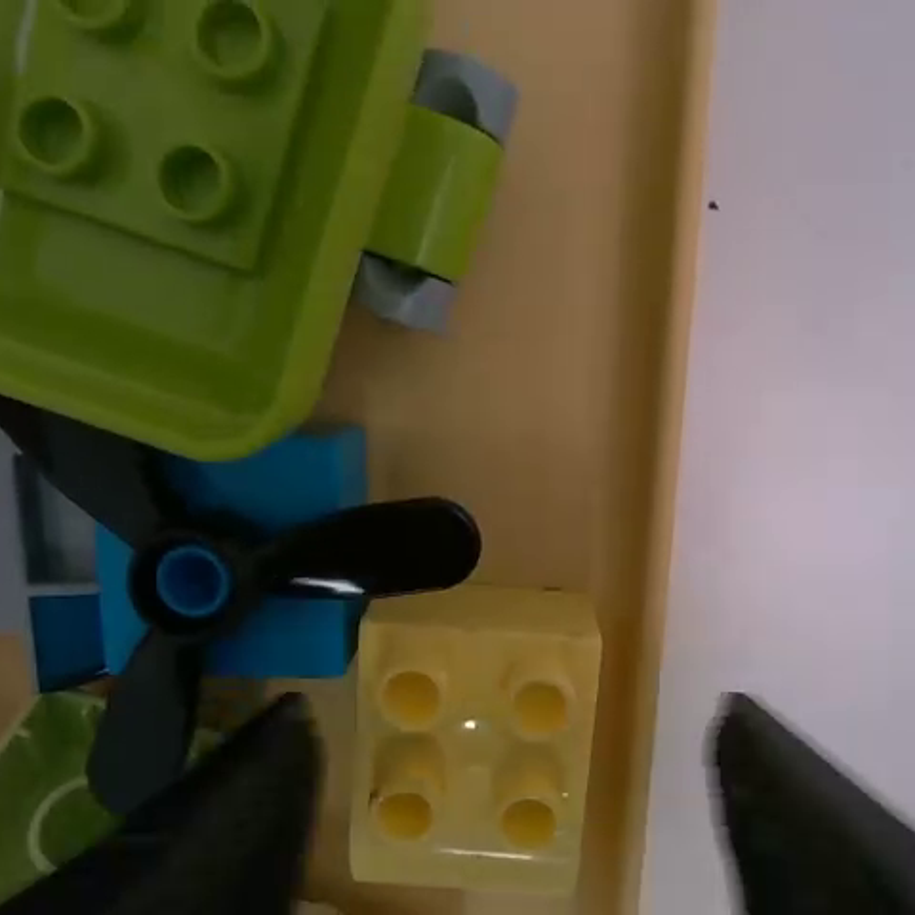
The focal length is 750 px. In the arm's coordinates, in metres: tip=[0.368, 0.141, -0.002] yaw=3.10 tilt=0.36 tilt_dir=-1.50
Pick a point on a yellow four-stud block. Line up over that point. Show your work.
Yellow four-stud block: pixel (477, 742)
Going straight down, the gripper lands at: (512, 727)
Gap right in the image ≈ -0.004 m
Gap up in the image ≈ -0.003 m
Image right, in the arm's axes = (cos(yaw), sin(yaw)) = (cos(3.10), sin(3.10)) = (-0.999, 0.042)
Image up, in the arm's axes = (-sin(yaw), cos(yaw)) = (-0.042, -0.999)
Move = gap right × image right + gap up × image up = -0.004 × (-0.999, 0.042) + (-0.003) × (-0.042, -0.999) = (0.004, 0.003) m
Target = tip + move = (0.368, 0.141) + (0.004, 0.003) = (0.372, 0.144) m
Length of the move = √(0.004² + 0.003²) = 0.005 m
Lined up before moving (within 0.02 m)? 0.005 < 0.02, so yes
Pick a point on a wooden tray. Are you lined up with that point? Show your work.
Wooden tray: pixel (683, 286)
Going straight down, the gripper lands at: (512, 727)
Gap right in the image ≈ 0.025 m
Gap up in the image ≈ 0.058 m
Image right, in the arm's axes = (cos(yaw), sin(yaw)) = (cos(3.10), sin(3.10)) = (-0.999, 0.042)
Image up, in the arm's axes = (-sin(yaw), cos(yaw)) = (-0.042, -0.999)
Move = gap right × image right + gap up × image up = 0.025 × (-0.999, 0.042) + 0.058 × (-0.042, -0.999) = (-0.027, -0.057) m
Target = tip + move = (0.368, 0.141) + (-0.027, -0.057) = (0.341, 0.084) m
Length of the move = √((-0.027)² + (-0.057)²) = 0.063 m
Lined up (within 0.02 m)? 0.063 ≥ 0.02, so no
